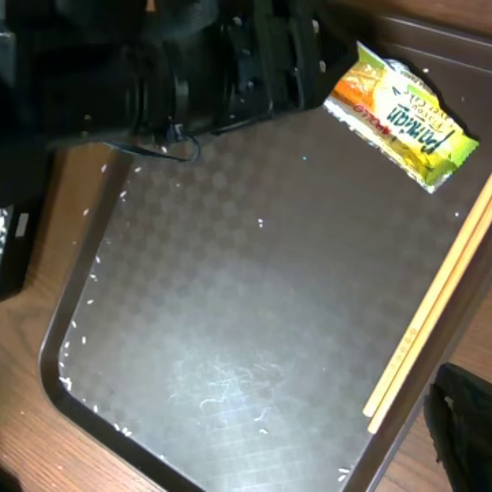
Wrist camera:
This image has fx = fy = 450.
Of the left or right border of the picture, which does the green-yellow snack wrapper sit away from? Answer: left
Seen from the wrist camera, should the robot steer its gripper right or left to approach the green-yellow snack wrapper? Answer: right
